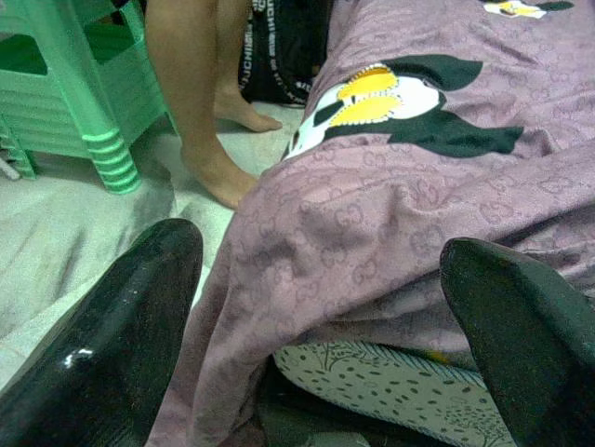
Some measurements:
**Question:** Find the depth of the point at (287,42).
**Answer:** Roughly 43.4 inches

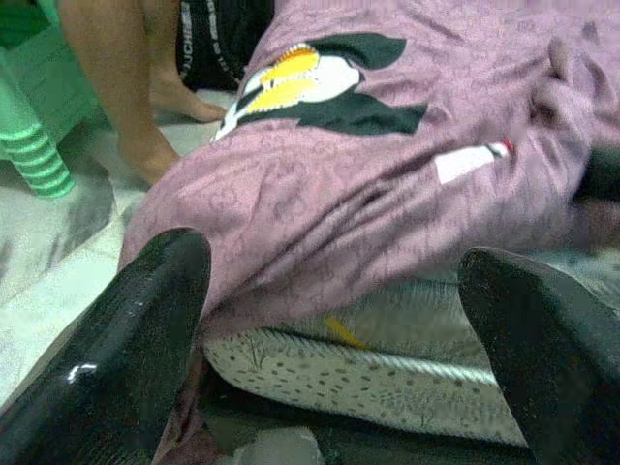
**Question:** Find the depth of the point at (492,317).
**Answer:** Roughly 3.5 inches

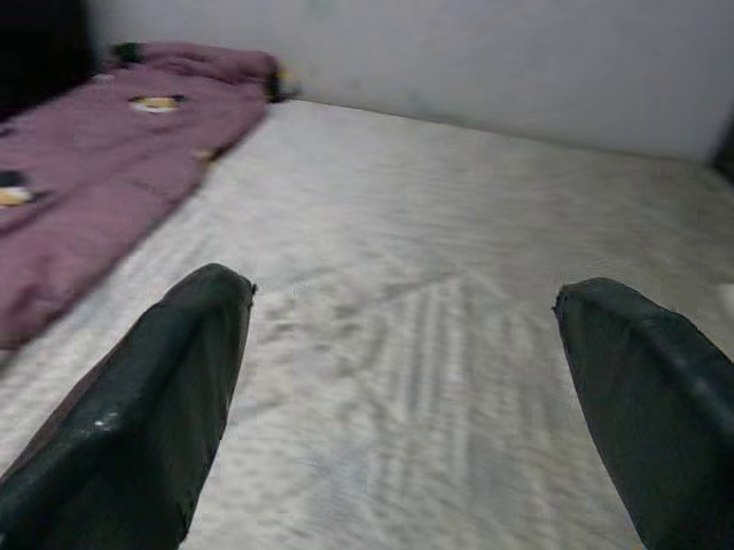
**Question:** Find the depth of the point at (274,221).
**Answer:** Roughly 32.9 inches

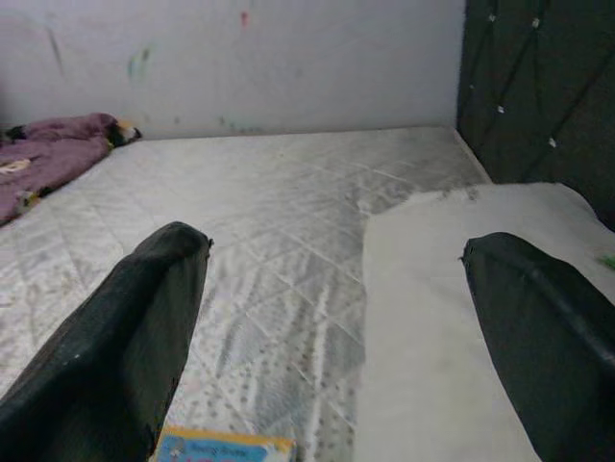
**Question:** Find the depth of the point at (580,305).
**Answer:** Roughly 2.6 inches

